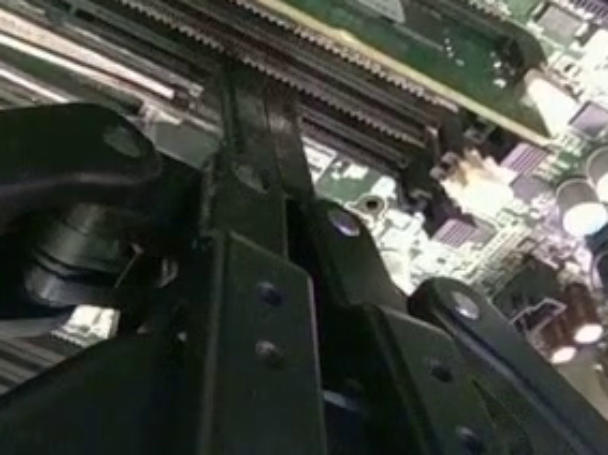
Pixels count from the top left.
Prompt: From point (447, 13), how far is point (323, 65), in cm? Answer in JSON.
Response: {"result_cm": 2.4}

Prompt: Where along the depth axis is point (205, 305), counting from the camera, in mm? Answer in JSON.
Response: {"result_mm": 88}

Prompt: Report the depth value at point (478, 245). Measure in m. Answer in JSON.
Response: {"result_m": 0.193}

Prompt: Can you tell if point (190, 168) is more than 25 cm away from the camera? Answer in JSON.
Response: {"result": false}

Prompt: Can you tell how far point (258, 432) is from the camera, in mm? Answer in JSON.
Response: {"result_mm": 75}

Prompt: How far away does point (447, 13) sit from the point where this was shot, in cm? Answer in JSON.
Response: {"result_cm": 14.9}

